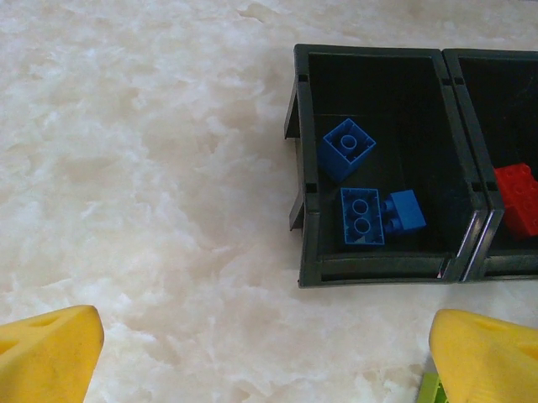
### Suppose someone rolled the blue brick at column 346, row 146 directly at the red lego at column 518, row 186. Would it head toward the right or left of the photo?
right

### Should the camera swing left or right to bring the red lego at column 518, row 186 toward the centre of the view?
right

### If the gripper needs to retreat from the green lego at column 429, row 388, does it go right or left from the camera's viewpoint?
left

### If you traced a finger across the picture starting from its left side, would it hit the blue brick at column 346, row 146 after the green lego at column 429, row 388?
no

